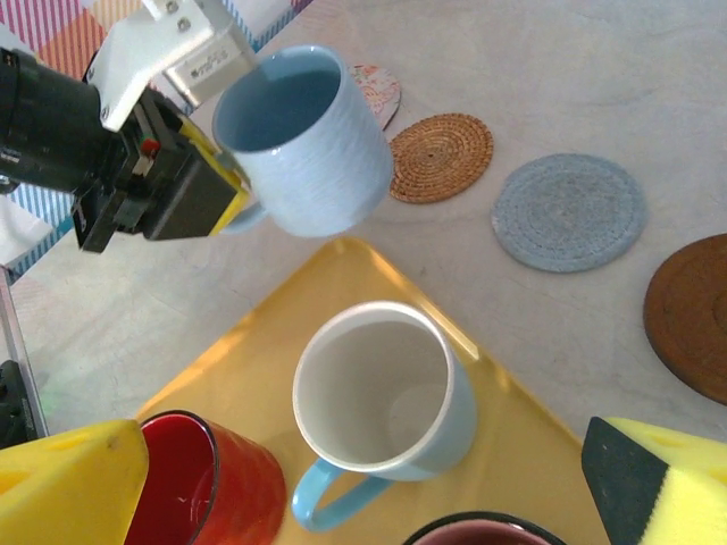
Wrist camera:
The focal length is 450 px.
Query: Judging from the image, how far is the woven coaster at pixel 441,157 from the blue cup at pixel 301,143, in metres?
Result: 0.196 m.
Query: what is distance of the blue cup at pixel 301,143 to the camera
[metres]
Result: 0.249 m.
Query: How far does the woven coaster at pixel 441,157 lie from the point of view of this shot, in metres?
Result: 0.410 m.
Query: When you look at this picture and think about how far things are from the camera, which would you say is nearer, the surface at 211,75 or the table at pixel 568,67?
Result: The surface at 211,75.
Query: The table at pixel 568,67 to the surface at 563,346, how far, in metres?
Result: 0.274 m.
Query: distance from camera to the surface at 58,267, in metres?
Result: 0.593 m.
